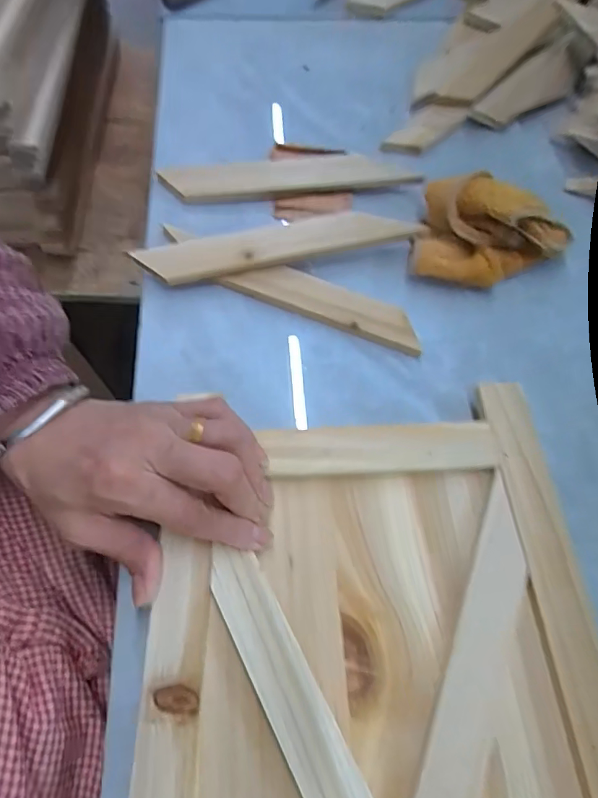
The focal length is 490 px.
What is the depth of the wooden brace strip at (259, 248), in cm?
33.8
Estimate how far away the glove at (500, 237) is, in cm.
33.9
